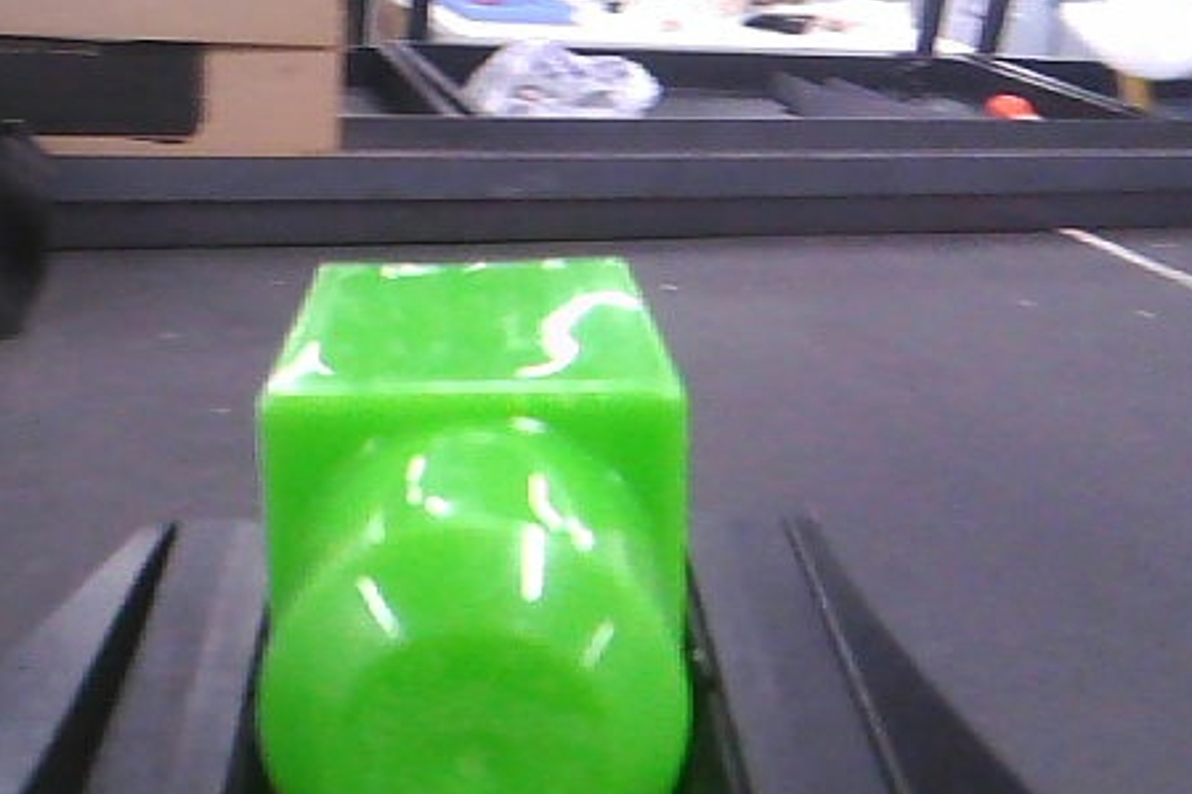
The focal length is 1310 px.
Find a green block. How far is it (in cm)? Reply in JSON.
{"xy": [476, 715], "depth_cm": 8.4}
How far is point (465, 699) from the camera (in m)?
0.084
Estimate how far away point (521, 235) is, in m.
1.091
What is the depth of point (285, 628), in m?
0.088
